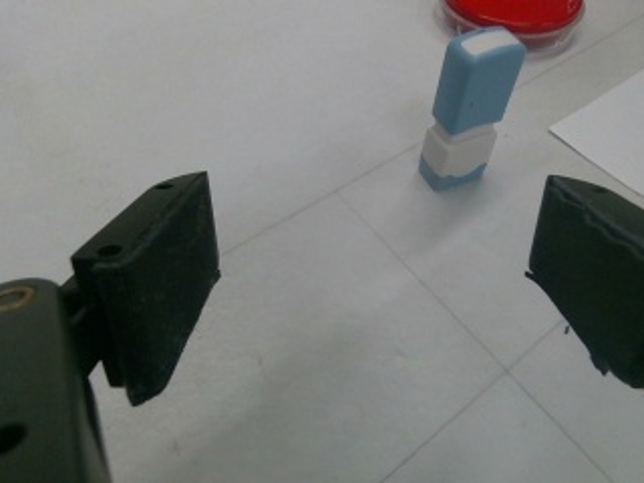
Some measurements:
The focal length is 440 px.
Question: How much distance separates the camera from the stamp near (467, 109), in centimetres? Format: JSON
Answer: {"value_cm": 14.3}

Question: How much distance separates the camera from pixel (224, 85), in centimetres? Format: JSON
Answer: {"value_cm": 21.6}

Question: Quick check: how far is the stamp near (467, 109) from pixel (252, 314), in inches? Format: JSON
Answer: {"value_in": 3.9}

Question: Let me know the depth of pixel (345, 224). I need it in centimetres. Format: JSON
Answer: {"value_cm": 16.9}

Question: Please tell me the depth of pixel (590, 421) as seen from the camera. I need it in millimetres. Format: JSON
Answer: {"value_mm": 126}

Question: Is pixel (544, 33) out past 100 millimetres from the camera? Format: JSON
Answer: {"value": true}

